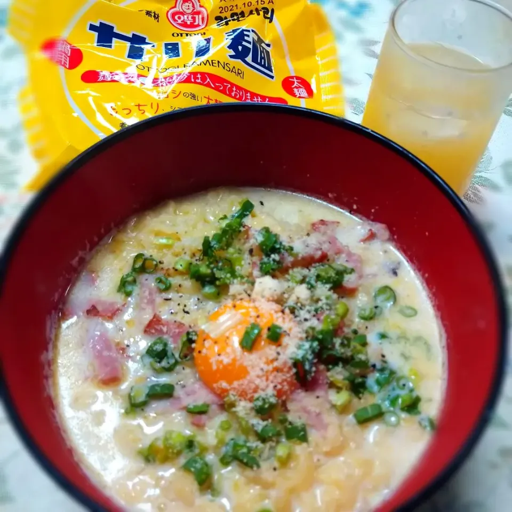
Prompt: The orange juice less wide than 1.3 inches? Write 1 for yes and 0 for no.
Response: 0

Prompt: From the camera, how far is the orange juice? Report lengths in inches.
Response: 12.9

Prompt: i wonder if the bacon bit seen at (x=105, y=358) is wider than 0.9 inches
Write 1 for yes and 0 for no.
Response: 0

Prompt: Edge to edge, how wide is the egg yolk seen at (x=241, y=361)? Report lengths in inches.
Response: 1.6

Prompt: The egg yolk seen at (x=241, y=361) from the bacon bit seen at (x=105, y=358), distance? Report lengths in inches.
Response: 2.1

